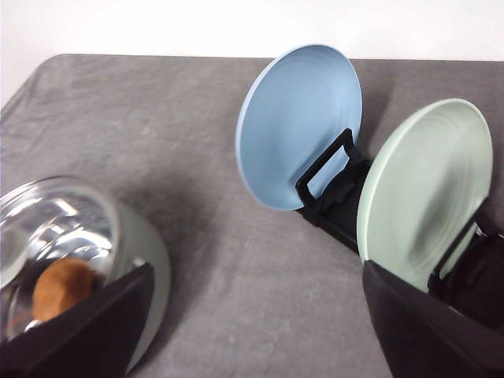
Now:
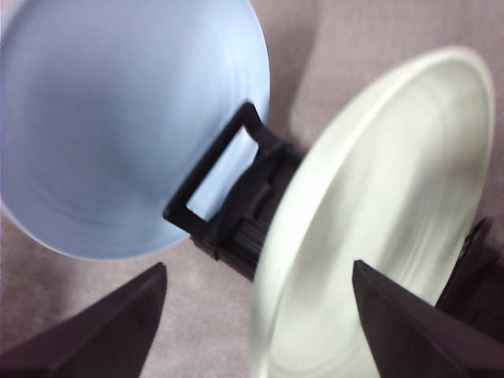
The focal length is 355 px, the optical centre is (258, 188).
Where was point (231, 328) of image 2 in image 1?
[324, 267]
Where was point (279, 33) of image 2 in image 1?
[364, 96]
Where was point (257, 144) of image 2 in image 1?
[348, 158]
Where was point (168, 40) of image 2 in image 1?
[311, 93]
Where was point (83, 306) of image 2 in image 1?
[228, 247]
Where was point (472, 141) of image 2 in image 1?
[481, 155]
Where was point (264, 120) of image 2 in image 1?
[355, 142]
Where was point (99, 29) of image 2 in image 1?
[285, 85]
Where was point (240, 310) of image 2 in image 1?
[330, 257]
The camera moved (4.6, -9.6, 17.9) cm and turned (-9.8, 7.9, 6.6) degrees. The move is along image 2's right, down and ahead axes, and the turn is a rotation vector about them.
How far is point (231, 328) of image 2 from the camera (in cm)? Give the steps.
In image 1: (324, 267)
Lens distortion: small
Without the rotation = (324, 267) rotated by (9.8, -7.9, -6.6) degrees = (278, 199)
Shift in y = 199 - 328 = -129 px
Pixels from centre = 199 - 188 = 11 px
Depth = (focal length × move down - pixels from centre × move ahead) / shift = (355 × (-9.6) - 11 × 17.9) / (-129) = (-3408 - 196.9) / (-129) = -3604.9 / (-129) = 27.9 cm
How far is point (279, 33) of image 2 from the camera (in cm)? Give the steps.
In image 1: (364, 96)
Lens distortion: small
Without the rotation = (364, 96) rotated by (9.8, -7.9, -6.6) degrees = (302, 22)
Shift in x = 302 - 279 = 23 px
Pixels from centre = 302 - 258 = 44 px
Depth = (focal length × move right - pixels from centre × move ahead) / shift = (355 × 4.6 - 44 × 17.9) / 23 = (1633 - 787.6) / 23 = 845.4 / 23 = 36.8 cm
